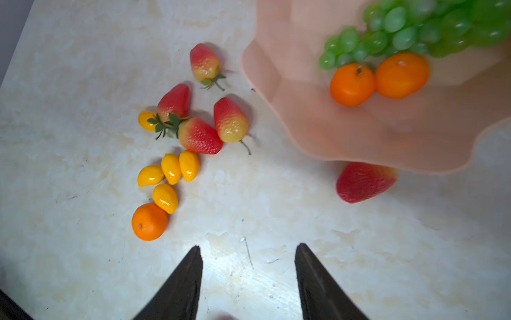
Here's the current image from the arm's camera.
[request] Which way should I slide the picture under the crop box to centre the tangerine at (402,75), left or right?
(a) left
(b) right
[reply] (a) left
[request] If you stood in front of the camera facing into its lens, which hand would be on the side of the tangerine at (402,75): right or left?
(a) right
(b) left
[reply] (b) left
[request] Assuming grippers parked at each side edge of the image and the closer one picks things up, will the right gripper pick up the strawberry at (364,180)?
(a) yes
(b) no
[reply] (a) yes
